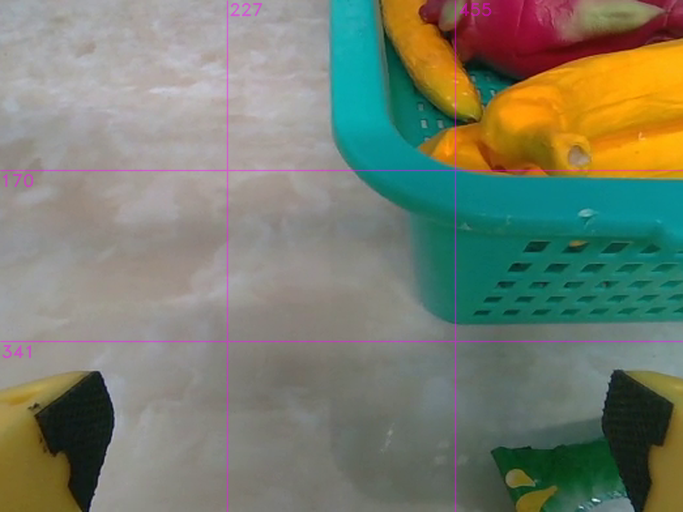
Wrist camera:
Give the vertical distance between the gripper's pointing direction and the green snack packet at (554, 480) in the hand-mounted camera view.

0.061 meters down.

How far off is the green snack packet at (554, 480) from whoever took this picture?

~0.145 meters.

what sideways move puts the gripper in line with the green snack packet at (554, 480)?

0.055 meters right.

